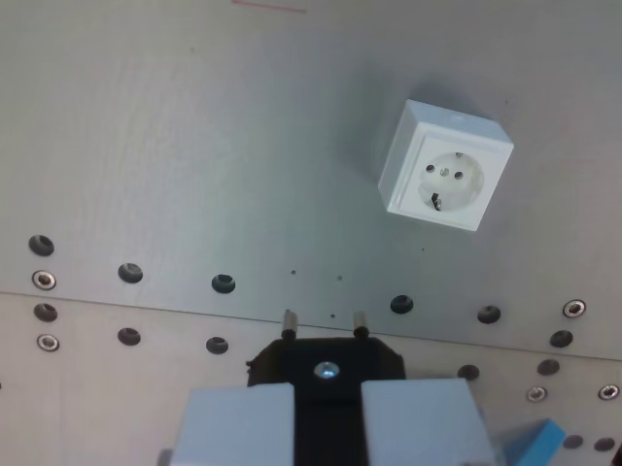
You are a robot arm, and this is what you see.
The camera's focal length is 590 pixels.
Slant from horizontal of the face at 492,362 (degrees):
0°
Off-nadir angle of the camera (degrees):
27°
